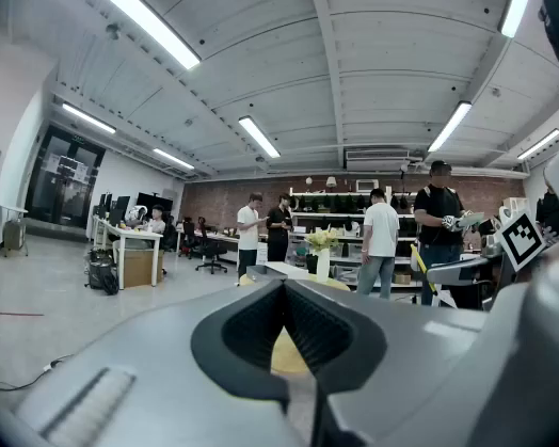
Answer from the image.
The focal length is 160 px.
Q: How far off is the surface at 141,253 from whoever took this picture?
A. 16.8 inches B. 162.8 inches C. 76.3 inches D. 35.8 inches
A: C.
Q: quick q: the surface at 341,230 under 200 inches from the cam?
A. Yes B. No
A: A.
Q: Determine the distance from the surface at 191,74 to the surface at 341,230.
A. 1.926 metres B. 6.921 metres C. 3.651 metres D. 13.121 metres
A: C.
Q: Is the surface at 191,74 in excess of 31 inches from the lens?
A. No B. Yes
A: B.
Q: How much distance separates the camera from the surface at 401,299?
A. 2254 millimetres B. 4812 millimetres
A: A.
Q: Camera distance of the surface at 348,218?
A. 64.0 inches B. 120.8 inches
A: B.
